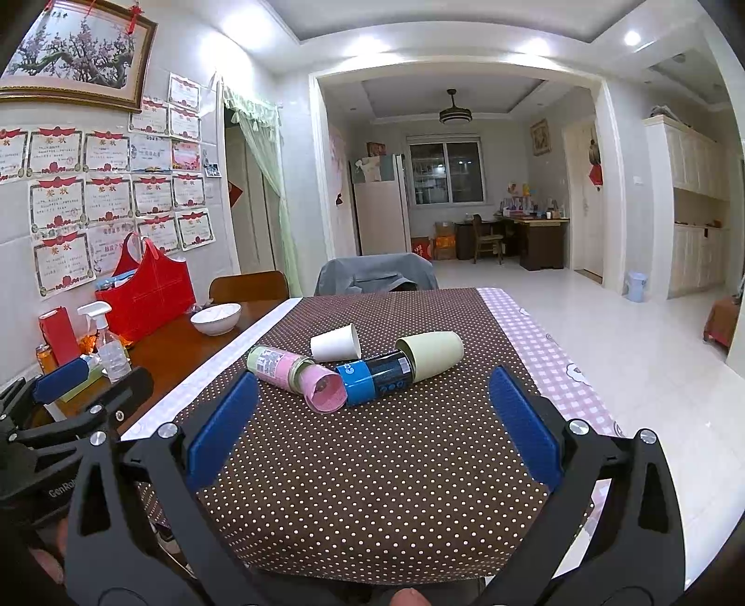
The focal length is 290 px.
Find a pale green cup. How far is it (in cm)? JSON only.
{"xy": [433, 354], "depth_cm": 43.9}
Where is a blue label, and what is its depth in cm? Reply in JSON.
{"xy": [375, 378], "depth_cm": 40.2}
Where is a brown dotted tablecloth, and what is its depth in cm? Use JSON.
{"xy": [373, 466], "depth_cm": 29.3}
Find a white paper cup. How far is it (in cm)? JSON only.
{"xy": [336, 343], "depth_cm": 52.9}
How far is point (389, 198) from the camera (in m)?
3.875
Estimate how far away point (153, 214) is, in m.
1.004
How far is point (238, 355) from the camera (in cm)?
60.9
